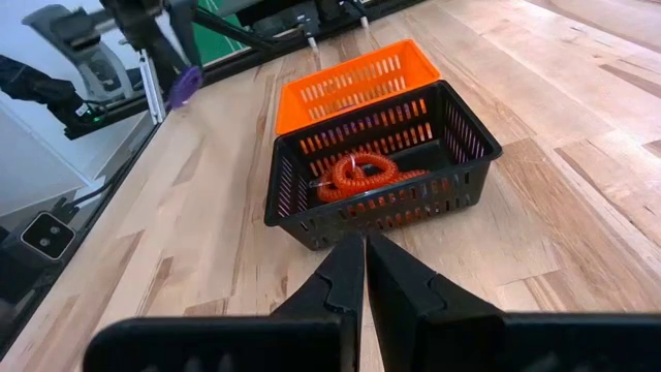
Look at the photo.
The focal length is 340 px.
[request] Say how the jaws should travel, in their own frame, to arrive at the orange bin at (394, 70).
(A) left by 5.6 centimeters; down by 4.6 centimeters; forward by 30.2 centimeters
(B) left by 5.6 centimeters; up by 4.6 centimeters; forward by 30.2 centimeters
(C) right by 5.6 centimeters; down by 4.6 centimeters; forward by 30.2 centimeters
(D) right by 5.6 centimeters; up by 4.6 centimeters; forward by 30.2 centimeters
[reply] (D)
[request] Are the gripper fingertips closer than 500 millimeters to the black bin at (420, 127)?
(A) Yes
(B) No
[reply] (A)
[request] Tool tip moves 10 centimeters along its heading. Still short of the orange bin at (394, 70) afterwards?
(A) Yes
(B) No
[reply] (A)
